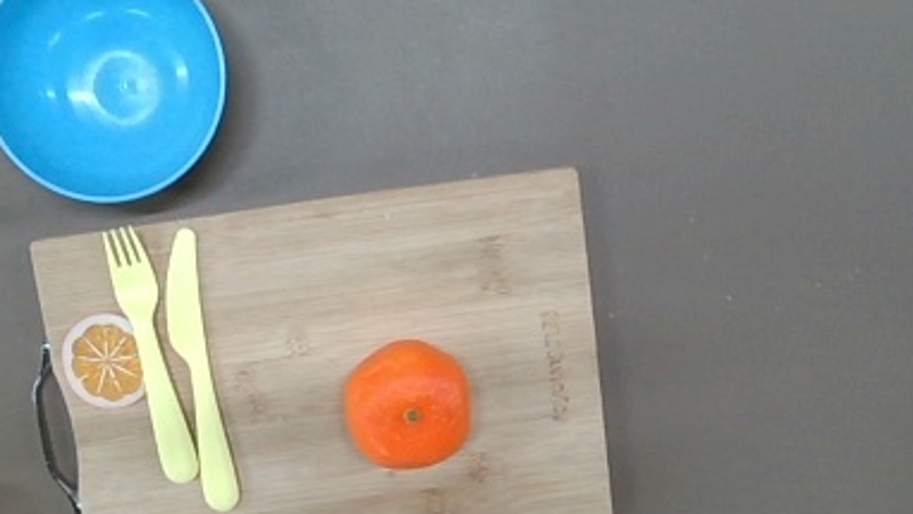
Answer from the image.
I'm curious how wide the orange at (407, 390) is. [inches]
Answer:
2.7 inches
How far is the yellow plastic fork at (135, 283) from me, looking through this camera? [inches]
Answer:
21.5 inches
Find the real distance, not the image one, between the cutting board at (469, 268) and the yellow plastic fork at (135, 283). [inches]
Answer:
7.8 inches
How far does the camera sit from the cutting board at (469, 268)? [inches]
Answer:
21.7 inches
